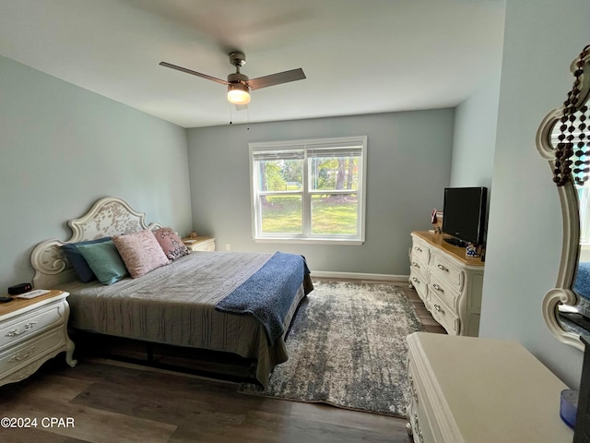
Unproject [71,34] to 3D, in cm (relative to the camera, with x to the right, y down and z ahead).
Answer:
(-157, -131, 162)

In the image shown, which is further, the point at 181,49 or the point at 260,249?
the point at 260,249

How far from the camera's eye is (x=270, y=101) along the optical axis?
9.36 ft

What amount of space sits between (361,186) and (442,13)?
2267mm

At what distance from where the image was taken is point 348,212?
3.78m

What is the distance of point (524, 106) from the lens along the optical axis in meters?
1.11

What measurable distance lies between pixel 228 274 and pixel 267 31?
210 cm

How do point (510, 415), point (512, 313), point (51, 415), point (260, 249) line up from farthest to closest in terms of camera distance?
point (260, 249), point (51, 415), point (512, 313), point (510, 415)

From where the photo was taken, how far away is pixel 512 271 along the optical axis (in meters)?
1.18

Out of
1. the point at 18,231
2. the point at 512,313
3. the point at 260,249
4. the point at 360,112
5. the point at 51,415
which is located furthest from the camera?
the point at 260,249

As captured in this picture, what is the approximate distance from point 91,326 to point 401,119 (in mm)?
4278

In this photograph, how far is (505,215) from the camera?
4.09 feet

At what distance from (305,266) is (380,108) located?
2.39m

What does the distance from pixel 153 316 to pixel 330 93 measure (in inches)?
112

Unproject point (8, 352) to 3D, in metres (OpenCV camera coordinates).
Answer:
(-1.94, 0.88, 1.57)

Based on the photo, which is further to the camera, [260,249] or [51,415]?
[260,249]

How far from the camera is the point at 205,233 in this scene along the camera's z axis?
4.25m

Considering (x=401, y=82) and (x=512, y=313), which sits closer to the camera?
(x=512, y=313)

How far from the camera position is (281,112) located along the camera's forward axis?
10.8 feet

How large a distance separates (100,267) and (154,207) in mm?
1388

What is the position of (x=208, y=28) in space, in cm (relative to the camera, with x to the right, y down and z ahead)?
(-59, -133, 159)

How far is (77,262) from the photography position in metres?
2.21

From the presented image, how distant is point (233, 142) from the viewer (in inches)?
154
